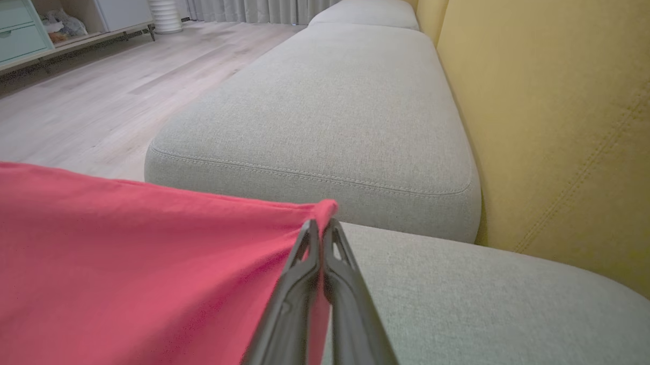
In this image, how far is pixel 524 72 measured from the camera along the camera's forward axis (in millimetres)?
377

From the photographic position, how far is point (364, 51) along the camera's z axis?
0.764 meters

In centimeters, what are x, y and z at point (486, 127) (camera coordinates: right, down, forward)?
(27.0, -9.2, 45.3)

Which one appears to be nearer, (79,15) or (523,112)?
(523,112)

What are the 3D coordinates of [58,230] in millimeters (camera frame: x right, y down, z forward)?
(-181, 32, 166)

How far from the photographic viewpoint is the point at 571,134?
0.894 feet

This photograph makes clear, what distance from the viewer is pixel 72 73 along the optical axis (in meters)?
1.772

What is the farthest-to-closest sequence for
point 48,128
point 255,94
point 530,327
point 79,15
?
point 79,15 → point 48,128 → point 255,94 → point 530,327

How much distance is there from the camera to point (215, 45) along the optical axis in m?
2.353

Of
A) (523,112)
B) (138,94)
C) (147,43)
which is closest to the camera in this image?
(523,112)

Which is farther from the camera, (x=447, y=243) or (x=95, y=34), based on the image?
(x=95, y=34)

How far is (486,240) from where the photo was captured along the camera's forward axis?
1.258 ft

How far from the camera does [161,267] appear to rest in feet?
0.501

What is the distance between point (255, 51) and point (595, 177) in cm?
233.0

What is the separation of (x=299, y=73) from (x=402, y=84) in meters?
0.223

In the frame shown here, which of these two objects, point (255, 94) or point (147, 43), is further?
point (147, 43)

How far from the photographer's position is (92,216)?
0.170 metres

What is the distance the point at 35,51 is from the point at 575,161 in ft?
8.378

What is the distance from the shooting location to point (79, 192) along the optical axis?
183 millimetres

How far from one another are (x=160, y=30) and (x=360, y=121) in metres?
3.158

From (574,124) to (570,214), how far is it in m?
0.097

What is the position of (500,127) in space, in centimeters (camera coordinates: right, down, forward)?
(26.4, -8.2, 40.7)

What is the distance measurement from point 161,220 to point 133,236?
0.021 metres
